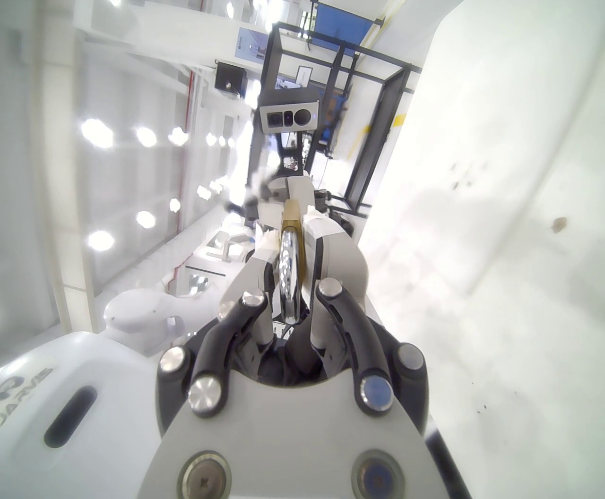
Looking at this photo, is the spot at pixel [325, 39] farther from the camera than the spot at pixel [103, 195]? no
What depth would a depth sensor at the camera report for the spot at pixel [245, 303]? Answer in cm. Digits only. 8.6
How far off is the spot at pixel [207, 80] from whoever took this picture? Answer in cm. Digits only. 446.0
